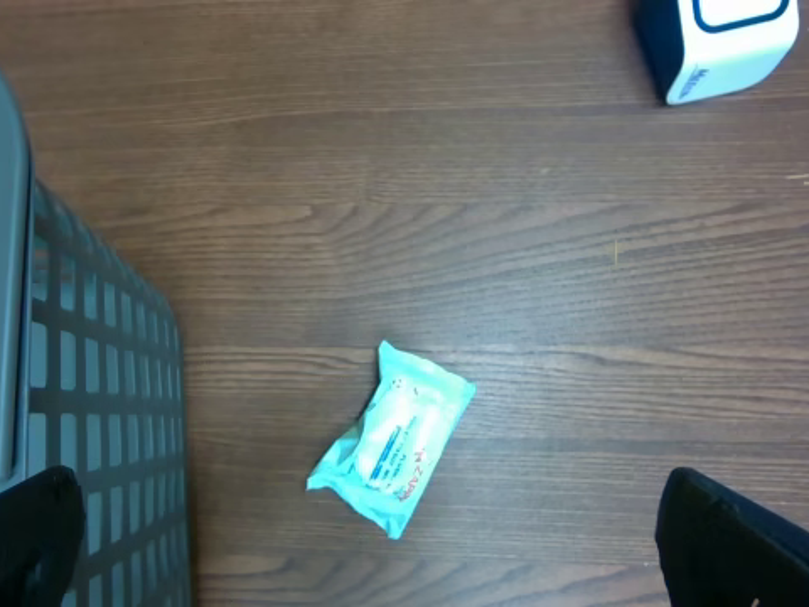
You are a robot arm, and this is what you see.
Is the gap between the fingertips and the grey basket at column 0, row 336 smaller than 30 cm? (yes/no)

yes

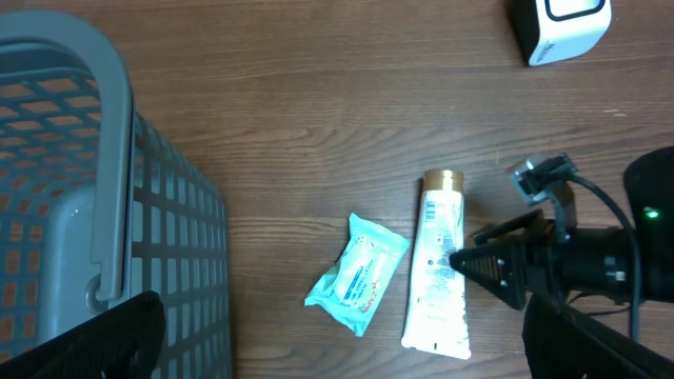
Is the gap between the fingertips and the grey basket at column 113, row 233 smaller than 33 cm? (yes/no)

yes

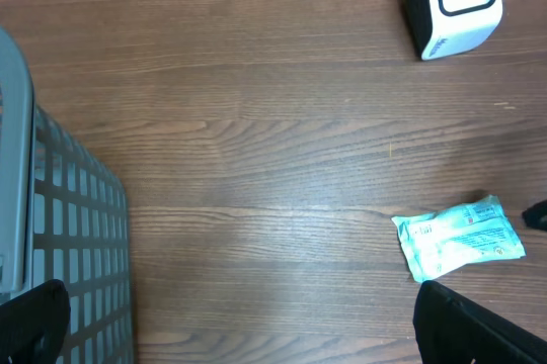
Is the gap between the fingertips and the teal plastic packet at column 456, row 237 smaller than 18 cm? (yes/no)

no

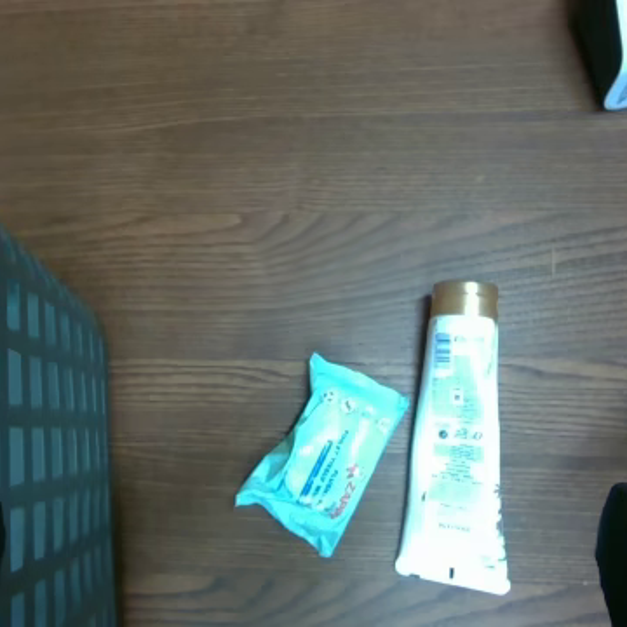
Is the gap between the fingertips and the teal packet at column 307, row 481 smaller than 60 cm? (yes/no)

yes

